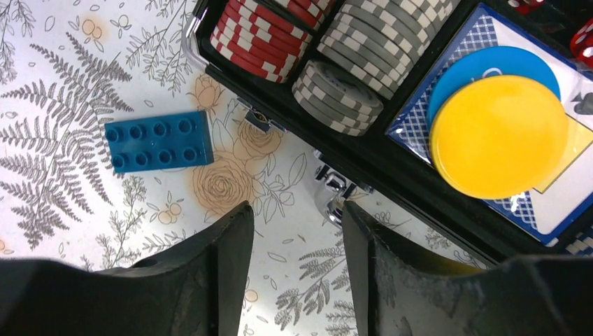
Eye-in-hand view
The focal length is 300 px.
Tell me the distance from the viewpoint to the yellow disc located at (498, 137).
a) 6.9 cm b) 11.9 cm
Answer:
b
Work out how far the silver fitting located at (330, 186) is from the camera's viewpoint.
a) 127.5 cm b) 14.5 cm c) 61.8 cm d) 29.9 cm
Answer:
b
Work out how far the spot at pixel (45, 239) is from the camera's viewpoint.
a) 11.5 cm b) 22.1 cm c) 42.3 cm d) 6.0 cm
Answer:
b
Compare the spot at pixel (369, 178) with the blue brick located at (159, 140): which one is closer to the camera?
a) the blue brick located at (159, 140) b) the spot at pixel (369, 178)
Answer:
b
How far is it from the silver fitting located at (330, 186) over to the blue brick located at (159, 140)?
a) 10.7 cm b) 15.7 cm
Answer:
a
